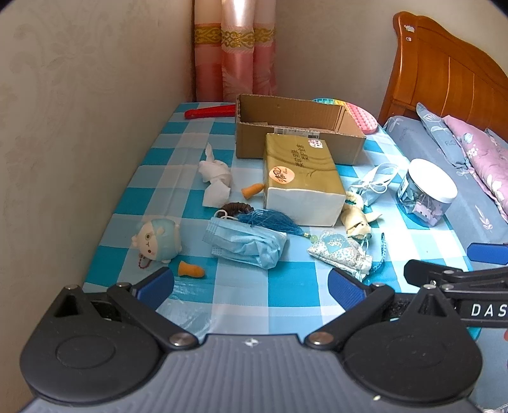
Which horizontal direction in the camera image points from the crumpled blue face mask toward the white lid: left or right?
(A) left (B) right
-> B
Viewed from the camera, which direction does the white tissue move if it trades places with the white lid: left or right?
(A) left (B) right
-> B
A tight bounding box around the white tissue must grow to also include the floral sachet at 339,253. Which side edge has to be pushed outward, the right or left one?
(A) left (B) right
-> B
